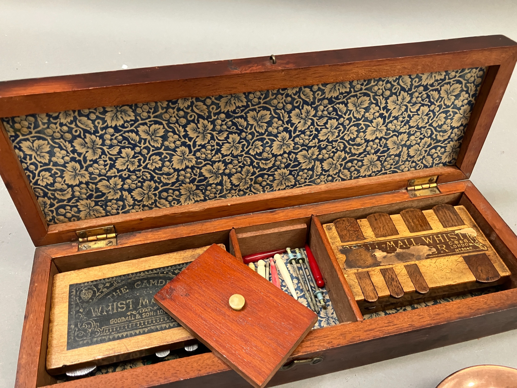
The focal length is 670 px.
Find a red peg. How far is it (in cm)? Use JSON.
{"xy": [260, 256], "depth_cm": 42.5}
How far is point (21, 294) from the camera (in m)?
0.424
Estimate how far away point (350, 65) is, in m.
0.363
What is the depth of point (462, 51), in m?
0.370
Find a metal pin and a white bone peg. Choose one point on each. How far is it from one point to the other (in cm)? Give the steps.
Metal pin: pixel (300, 278), depth ≈ 41.6 cm
White bone peg: pixel (285, 274), depth ≈ 41.7 cm
Gap in the image plane ≈ 0.9 cm
Depth gap = 41.7 - 41.6 = 0.1 cm
Distance = √(gap in the image plane² + depth gap²) = √(0.9² + 0.1²) = 0.9 cm
